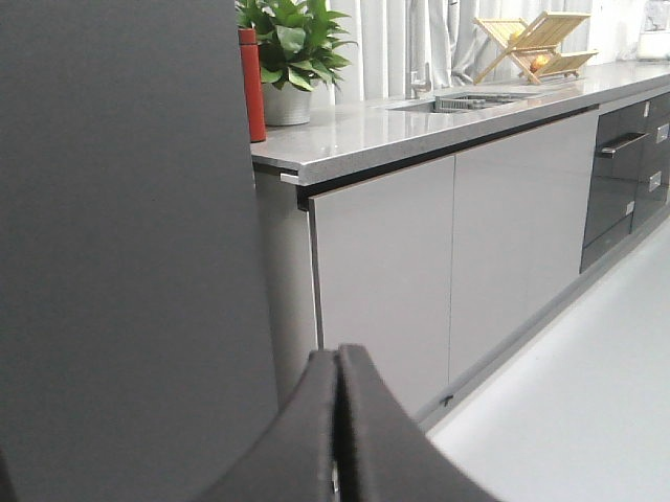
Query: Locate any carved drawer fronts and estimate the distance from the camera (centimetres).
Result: I can't see the carved drawer fronts here.
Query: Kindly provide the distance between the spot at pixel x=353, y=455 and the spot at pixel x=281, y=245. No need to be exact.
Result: Approx. 93 cm.
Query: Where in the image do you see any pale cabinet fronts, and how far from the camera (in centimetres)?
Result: x=419, y=263, 125 cm
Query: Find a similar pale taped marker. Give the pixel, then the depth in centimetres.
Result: I can't find the similar pale taped marker in this picture.
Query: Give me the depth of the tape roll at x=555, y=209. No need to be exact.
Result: No tape roll in view, so I can't say.
